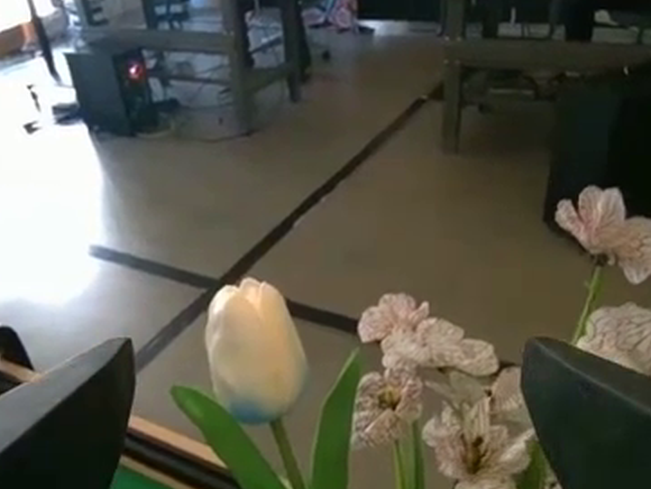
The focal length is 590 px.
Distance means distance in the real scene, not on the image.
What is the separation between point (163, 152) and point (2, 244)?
39.93 inches

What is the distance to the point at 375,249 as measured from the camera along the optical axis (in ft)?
7.507

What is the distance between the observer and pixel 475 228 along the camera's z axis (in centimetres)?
236.0

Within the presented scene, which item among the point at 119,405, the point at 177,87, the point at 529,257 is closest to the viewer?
the point at 119,405

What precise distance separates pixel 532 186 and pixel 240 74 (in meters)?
1.687

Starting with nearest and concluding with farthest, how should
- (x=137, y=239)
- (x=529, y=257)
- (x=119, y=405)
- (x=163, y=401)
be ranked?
(x=119, y=405) < (x=163, y=401) < (x=529, y=257) < (x=137, y=239)

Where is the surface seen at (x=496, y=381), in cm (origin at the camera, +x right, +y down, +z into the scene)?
(5.1, 4.1, 17.6)

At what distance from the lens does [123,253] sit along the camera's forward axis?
2.397 m

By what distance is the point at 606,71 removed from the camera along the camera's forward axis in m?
2.134

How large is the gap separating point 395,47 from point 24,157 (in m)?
2.734

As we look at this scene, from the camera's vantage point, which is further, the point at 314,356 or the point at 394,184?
the point at 394,184

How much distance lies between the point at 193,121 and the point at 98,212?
1.073 metres

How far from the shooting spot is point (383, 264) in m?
2.204

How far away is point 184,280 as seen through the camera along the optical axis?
7.236 feet

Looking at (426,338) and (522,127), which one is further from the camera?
(522,127)

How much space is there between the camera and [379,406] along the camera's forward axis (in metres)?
0.207

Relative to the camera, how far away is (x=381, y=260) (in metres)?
2.217

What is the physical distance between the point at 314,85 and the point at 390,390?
3872mm

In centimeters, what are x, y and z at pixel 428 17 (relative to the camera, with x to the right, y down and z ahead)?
(80.3, -179.1, 475.2)

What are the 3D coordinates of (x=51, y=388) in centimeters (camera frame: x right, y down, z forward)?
(-3.8, 2.0, 7.9)

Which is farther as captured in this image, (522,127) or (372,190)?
(522,127)

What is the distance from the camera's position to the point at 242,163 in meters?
3.027

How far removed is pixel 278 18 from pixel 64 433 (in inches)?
156.43
